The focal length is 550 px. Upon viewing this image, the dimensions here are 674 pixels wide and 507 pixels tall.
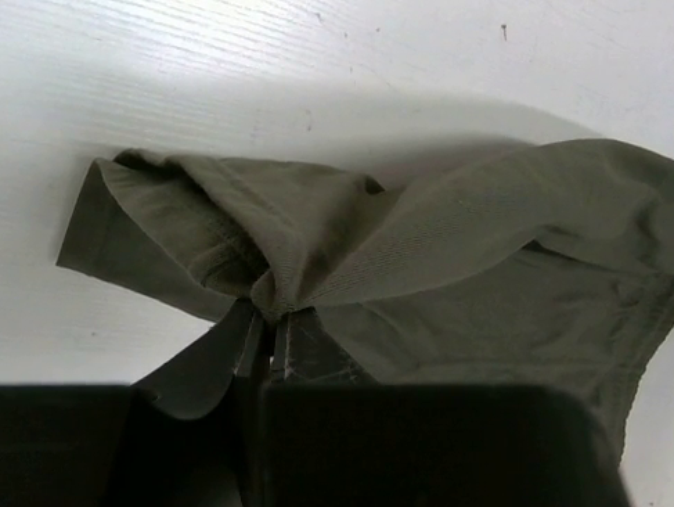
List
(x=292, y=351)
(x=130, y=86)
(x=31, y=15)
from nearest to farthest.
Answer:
(x=292, y=351)
(x=31, y=15)
(x=130, y=86)

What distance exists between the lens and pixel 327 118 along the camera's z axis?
311mm

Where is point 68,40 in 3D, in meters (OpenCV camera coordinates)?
(-0.125, -0.099, 0.241)

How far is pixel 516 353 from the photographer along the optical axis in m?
0.41

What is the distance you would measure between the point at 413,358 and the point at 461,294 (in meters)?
0.05

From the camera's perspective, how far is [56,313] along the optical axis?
286mm

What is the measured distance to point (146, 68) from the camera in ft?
0.85

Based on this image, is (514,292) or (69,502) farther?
(514,292)

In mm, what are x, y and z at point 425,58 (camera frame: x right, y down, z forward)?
(53, -116, 324)

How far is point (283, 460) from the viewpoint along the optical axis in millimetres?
31

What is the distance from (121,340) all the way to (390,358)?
0.17m

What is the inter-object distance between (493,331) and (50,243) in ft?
0.95

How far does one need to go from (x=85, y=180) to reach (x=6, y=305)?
8.0 centimetres

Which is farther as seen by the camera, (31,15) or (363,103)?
(363,103)

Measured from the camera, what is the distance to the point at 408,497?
3.0 cm

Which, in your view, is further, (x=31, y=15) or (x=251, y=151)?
(x=251, y=151)

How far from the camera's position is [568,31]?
1.187 feet

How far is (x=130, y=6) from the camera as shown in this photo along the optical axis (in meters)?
0.25

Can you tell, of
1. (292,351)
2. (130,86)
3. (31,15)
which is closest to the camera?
(292,351)

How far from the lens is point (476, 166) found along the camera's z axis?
0.33 meters

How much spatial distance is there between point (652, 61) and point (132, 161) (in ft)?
1.22

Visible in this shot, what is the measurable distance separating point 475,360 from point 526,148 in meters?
0.15

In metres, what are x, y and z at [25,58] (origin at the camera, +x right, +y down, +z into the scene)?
(-0.143, -0.090, 0.236)
